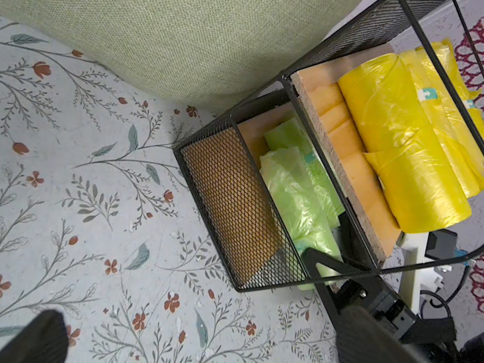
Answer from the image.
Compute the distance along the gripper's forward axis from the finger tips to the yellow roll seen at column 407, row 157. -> 15.8 centimeters
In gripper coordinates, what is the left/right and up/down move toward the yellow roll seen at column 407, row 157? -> Right by 15.1 centimeters, down by 4.0 centimeters
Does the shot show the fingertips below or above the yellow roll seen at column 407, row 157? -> Below
